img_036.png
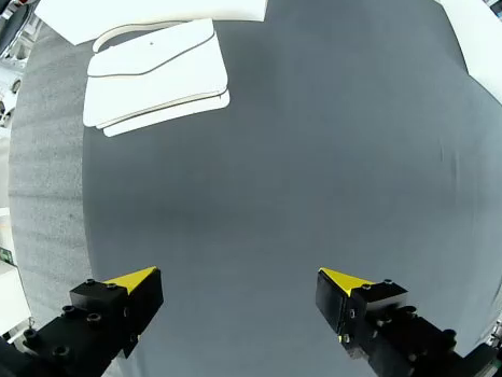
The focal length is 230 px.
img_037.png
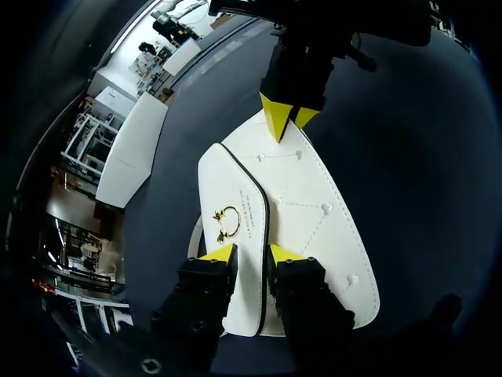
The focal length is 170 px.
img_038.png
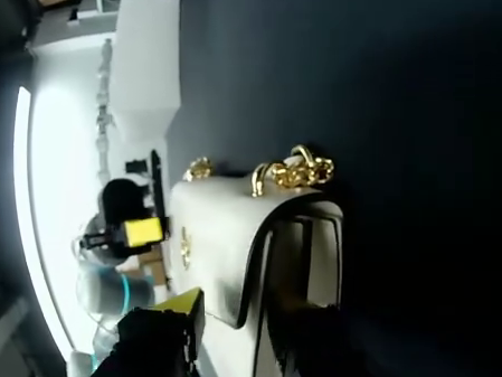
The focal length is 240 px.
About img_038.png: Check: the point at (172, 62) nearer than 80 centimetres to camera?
Yes
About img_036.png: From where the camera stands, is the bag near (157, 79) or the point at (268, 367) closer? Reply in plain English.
The bag near (157, 79) is the nearer one.
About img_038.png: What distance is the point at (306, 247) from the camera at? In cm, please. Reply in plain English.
The depth is 10.8 centimetres.
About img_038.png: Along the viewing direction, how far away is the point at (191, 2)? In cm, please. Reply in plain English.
Maybe 33.3 centimetres.
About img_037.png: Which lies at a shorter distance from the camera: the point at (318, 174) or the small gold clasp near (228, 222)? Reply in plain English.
The nearer one is the point at (318, 174).
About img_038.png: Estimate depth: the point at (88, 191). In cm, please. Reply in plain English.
Looks like 225.3 centimetres.
